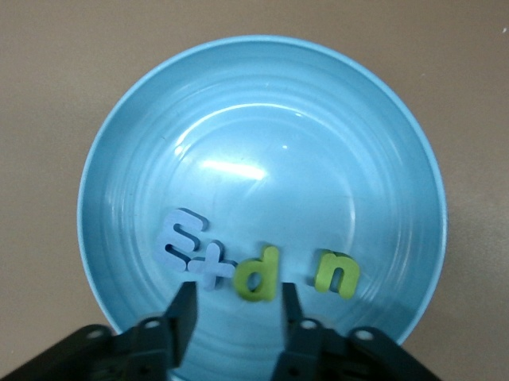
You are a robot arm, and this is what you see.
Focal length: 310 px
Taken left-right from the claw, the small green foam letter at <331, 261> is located 0.05 metres to the right.
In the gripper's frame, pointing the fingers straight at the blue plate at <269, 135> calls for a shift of 0.02 metres to the right and 0.10 metres up.
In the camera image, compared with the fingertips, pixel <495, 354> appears lower.
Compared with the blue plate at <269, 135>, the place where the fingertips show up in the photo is lower.
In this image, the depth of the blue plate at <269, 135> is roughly 0.18 metres.
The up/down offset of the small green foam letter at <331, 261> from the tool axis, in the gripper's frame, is 0.02 metres up.
